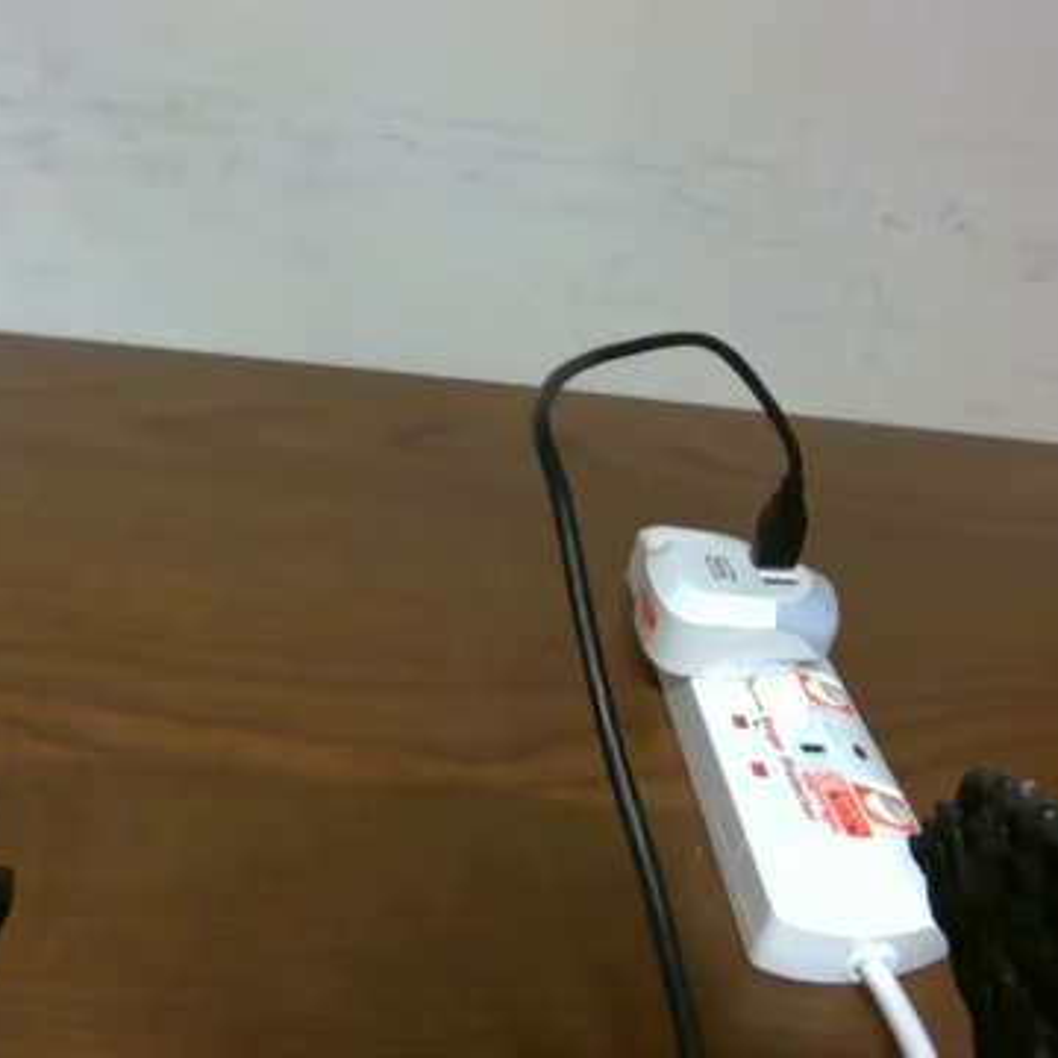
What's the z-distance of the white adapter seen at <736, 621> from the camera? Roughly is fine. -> Around 34 centimetres.
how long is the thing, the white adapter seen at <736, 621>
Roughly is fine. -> Around 16 centimetres.
